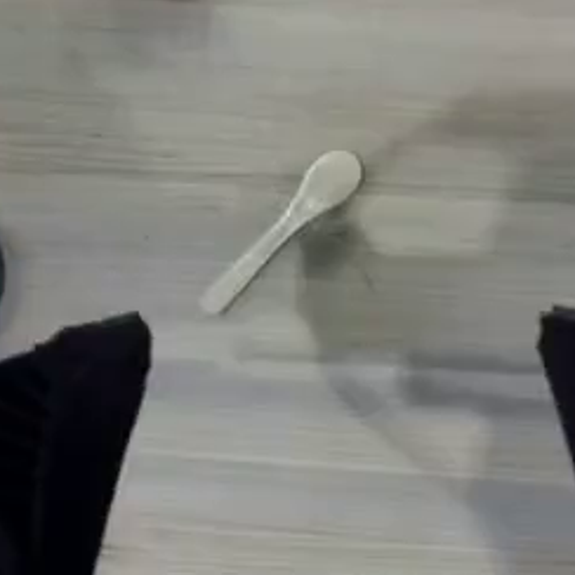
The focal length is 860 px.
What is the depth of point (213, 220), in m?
0.443
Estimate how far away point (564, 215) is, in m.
0.433
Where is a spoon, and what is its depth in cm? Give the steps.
Pixel: (335, 175)
Edge pixels: (203, 309), (356, 155)
Size in the image = sqrt((356 - 203)^2 + (309 - 155)^2) = 217 px
Actual size: about 11.1 cm
Distance = focal length * actual size / size in the image = 860 * 11.1 / 217 = 44.0 cm
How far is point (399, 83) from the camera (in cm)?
43.0
